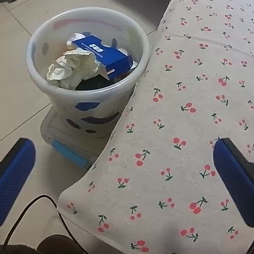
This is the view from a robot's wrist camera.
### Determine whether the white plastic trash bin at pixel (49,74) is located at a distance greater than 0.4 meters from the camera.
no

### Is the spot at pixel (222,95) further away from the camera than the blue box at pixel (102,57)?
no

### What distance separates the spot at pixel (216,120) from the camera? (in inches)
9.1 inches

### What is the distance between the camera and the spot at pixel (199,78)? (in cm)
25.8 centimeters

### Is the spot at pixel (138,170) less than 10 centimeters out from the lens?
no

